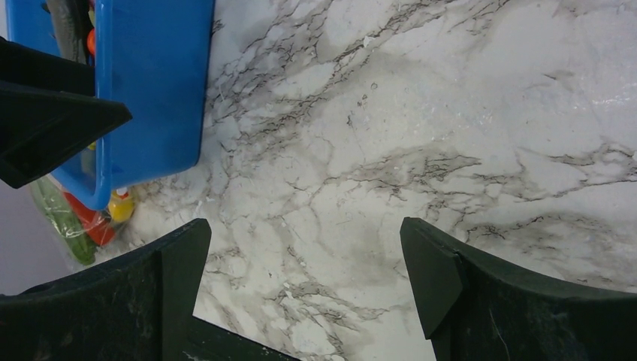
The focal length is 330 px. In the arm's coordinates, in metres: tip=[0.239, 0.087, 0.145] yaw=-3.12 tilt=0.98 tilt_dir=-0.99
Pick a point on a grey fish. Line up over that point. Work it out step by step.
Grey fish: pixel (71, 19)
Where the gripper would land: (416, 192)
Gap right in the picture ≈ -0.394 m
Gap up in the picture ≈ 0.192 m
Picture right, in the arm's axes = (cos(yaw), sin(yaw)) = (cos(-3.12), sin(-3.12)) = (-1.000, -0.022)
Picture up, in the arm's axes = (-sin(yaw), cos(yaw)) = (0.022, -1.000)
Move = gap right * picture right + gap up * picture up = -0.394 * (-1.000, -0.022) + 0.192 * (0.022, -1.000) = (0.398, -0.183) m
Target = tip + move = (0.239, 0.087) + (0.398, -0.183) = (0.637, -0.096) m
Distance to move = sqrt(0.398^2 + (-0.183)^2) = 0.438 m
Already lined up (within 0.02 m)? 0.438 >= 0.02, so no
